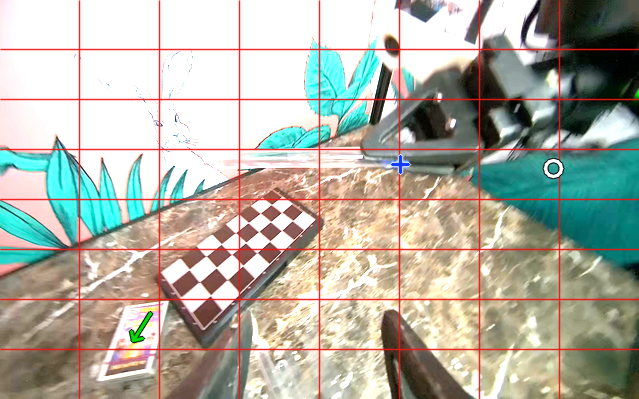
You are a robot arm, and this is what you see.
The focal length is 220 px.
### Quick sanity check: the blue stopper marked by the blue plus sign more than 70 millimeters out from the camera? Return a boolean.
True

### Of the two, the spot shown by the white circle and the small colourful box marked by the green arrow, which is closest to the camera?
The small colourful box marked by the green arrow

